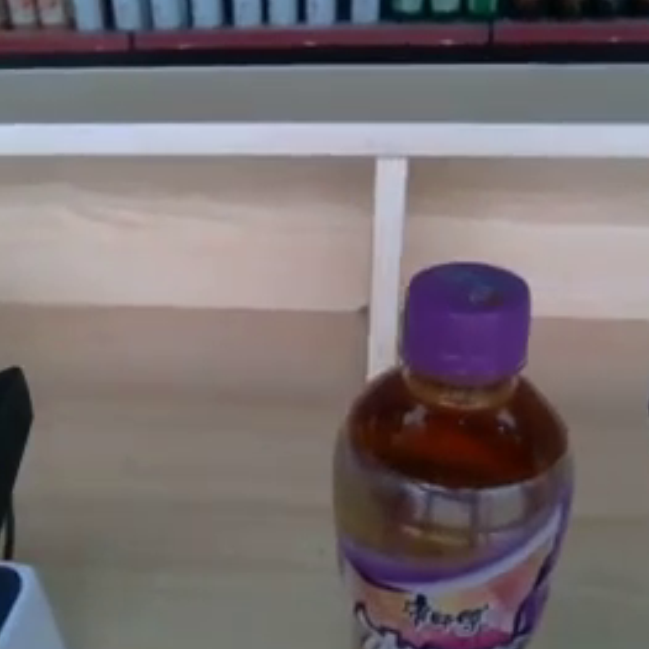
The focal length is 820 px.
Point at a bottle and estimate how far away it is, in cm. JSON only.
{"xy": [452, 447], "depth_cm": 18.4}
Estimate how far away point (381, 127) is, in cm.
45.7
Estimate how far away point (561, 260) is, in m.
0.594
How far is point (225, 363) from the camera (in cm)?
58.9
